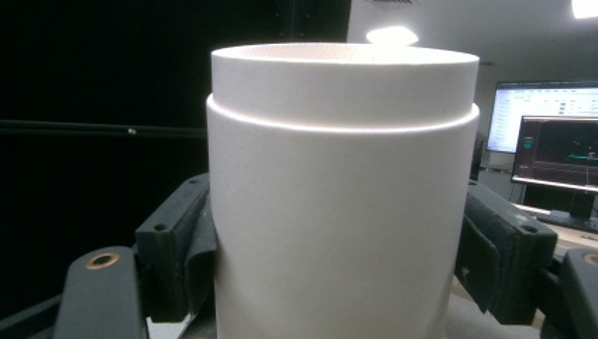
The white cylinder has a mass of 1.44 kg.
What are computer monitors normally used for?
They are used to display text, images and other output from a computer.

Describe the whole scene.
A white cylinder with a stepped rim stands upright between two dark gripper fingers, filling the middle of the view. The left side of the background is mostly black, while on the right there are lit computer screens in a room with bright ceiling lights.

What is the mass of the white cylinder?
1.44 kg

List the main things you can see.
A white cylinder, dark gripper fingers, computer screens, a desk and ceiling lights.

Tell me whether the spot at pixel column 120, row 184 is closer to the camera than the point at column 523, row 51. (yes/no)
Yes

